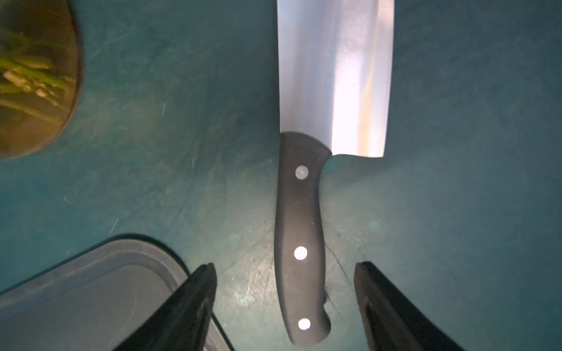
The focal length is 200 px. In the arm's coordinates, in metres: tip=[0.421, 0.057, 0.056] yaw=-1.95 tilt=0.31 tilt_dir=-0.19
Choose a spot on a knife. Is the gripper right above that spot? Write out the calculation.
Knife: at (299, 230)
Where the gripper would land: (290, 252)
Gap right in the picture ≈ 0.005 m
Gap up in the picture ≈ 0.013 m
Picture right, in the arm's axes = (cos(yaw), sin(yaw)) = (cos(-1.95), sin(-1.95)) = (-0.370, -0.929)
Picture up, in the arm's axes = (-sin(yaw), cos(yaw)) = (0.929, -0.370)
Move = gap right × picture right + gap up × picture up = 0.005 × (-0.370, -0.929) + 0.013 × (0.929, -0.370) = (0.010, -0.009) m
Goal = tip + move = (0.421, 0.057) + (0.010, -0.009) = (0.431, 0.048) m
Distance to move = √(0.010² + (-0.009)²) = 0.013 m
Lined up (within 0.02 m)? 0.013 < 0.02, so yes
